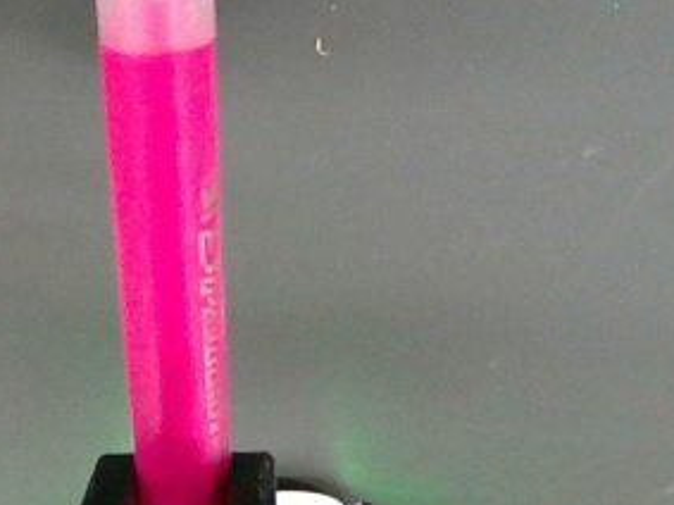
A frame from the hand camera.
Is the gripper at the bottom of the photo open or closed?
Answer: Closed around an object
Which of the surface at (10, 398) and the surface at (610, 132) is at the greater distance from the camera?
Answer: The surface at (10, 398).
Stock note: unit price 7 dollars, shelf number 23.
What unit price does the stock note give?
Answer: 7 dollars
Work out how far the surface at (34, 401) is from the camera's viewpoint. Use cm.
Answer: Somewhere near 48.6 centimeters.
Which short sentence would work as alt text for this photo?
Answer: A bright pink, marker-like tube stands between black gripper jaws against a plain grey surface.
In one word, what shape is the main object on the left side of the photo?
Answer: Cylindrical
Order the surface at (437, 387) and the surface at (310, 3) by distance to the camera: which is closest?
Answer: The surface at (310, 3), it seems.
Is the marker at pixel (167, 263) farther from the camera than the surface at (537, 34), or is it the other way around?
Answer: Looks like the surface at (537, 34).
